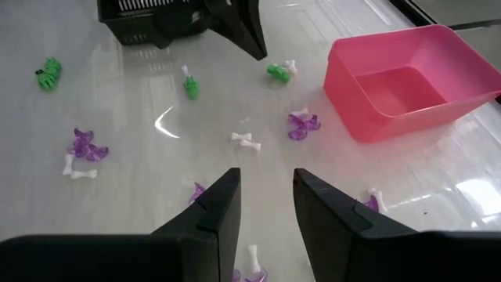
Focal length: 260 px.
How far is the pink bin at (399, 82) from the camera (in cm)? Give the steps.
True size ≈ 13.9 cm
Edge pixels: (403, 29), (420, 130)
Size in pixels = √((420 − 403)² + (130 − 29)²) = 102 px
Distance = focal length × true size ÷ size in pixels = 260 × 13.9 ÷ 102 = 35.4 cm
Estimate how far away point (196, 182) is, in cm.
27.8
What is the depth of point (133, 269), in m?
0.035
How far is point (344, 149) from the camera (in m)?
0.312
